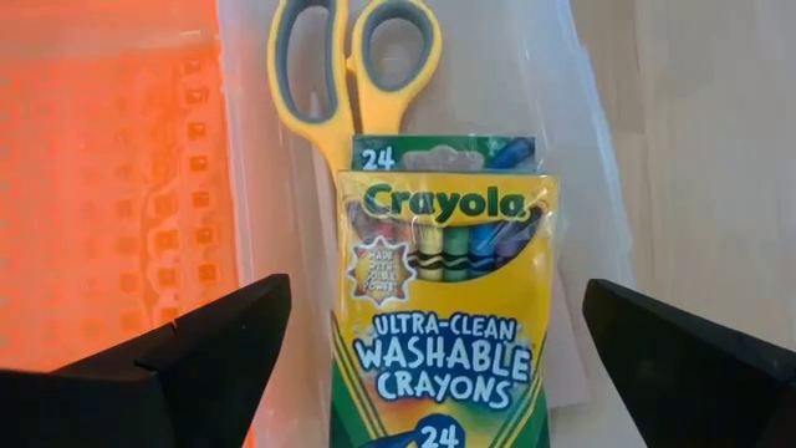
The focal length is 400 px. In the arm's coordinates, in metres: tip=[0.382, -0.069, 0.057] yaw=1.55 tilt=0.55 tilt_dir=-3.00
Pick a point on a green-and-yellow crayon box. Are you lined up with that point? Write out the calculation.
Green-and-yellow crayon box: pixel (443, 305)
Going straight down, the gripper lands at: (439, 299)
Error right in the image: about 0.001 m
Error up in the image: about -0.001 m
Image right, in the arm's axes = (cos(yaw), sin(yaw)) = (cos(1.55), sin(1.55)) = (0.021, 1.000)
Image up, in the arm's axes = (-sin(yaw), cos(yaw)) = (-1.000, 0.021)
Move = error right * image right + error up * image up = 0.001 * (0.021, 1.000) + (-0.001) * (-1.000, 0.021) = (0.001, 0.001) m
New position = tip + move = (0.382, -0.069) + (0.001, 0.001) = (0.383, -0.068) m
Length of the move = sqrt(0.001^2 + 0.001^2) = 0.001 m
Lined up (within 0.02 m)? 0.001 < 0.02, so yes
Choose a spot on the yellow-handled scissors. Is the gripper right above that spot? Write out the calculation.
Yellow-handled scissors: pixel (355, 69)
Going straight down, the gripper lands at: (439, 299)
Error right in the image: about -0.034 m
Error up in the image: about 0.097 m
Image right, in the arm's axes = (cos(yaw), sin(yaw)) = (cos(1.55), sin(1.55)) = (0.021, 1.000)
Image up, in the arm's axes = (-sin(yaw), cos(yaw)) = (-1.000, 0.021)
Move = error right * image right + error up * image up = -0.034 * (0.021, 1.000) + 0.097 * (-1.000, 0.021) = (-0.098, -0.032) m
New position = tip + move = (0.382, -0.069) + (-0.098, -0.032) = (0.284, -0.101) m
Length of the move = sqrt((-0.098)^2 + (-0.032)^2) = 0.103 m
Lined up (within 0.02 m)? 0.103 >= 0.02, so no
